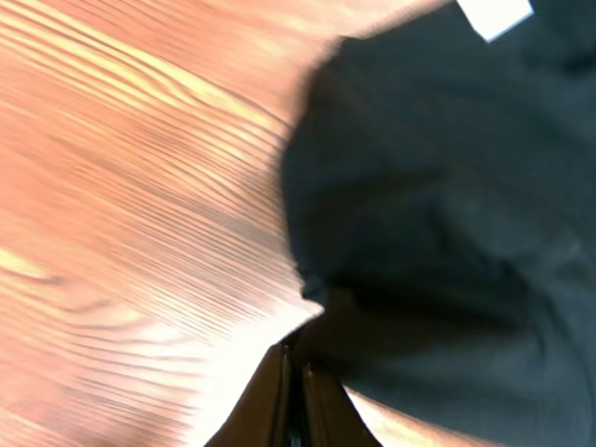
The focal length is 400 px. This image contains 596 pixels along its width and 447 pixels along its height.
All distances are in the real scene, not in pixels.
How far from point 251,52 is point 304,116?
4.9 centimetres

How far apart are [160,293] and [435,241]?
0.18 metres

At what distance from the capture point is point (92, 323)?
28.3 cm

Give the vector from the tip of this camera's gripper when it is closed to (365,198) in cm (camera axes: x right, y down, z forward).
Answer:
(4.1, -4.9, 14.7)

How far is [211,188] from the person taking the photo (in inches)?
10.21

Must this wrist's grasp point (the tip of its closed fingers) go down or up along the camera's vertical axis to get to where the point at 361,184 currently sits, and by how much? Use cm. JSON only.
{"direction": "up", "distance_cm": 5.7}

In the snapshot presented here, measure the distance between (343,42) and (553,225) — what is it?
0.17 meters

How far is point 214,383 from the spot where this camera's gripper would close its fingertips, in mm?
215

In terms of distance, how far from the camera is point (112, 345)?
0.29m

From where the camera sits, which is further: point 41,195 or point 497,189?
point 41,195

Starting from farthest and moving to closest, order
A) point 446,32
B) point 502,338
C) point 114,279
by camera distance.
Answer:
point 114,279 → point 502,338 → point 446,32

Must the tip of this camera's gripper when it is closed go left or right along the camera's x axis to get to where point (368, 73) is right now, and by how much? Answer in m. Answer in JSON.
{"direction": "right", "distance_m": 0.041}

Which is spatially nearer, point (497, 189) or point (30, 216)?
point (497, 189)

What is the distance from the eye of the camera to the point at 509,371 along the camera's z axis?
25.5 centimetres

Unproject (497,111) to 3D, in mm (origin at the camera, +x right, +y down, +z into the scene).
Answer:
(113, -64, 228)

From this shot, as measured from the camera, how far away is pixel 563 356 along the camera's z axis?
25.2 cm

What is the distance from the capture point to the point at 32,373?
0.29 meters

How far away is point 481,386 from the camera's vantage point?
10.19 inches

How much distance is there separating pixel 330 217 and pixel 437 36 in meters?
0.12

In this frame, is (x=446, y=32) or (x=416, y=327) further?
(x=416, y=327)

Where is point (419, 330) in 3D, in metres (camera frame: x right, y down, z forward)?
(0.076, 0.067, 0.252)

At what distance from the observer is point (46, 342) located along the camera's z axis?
289mm

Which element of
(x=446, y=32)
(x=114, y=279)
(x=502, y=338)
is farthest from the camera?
(x=114, y=279)

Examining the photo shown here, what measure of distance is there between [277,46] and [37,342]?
0.27m

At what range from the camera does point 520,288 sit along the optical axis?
0.804 feet

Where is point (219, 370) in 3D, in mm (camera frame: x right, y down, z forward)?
(-56, 104, 284)

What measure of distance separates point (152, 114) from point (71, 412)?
229mm
